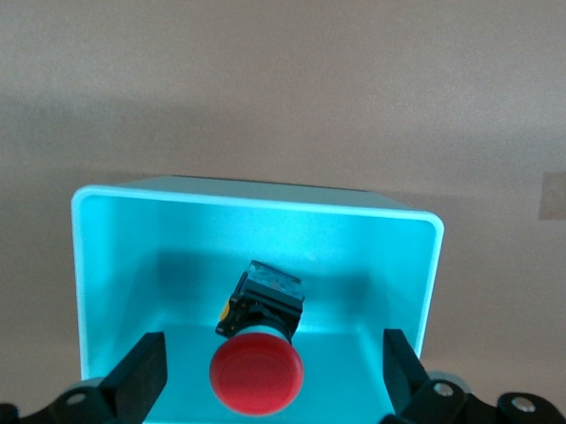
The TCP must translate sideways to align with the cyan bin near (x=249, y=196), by 1.0 centimetres left.
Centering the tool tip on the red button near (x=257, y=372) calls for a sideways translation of 0.7 centimetres left.
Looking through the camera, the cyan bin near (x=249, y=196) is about 15.1 centimetres away.
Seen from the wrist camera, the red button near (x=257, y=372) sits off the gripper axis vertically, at 0.5 centimetres down.
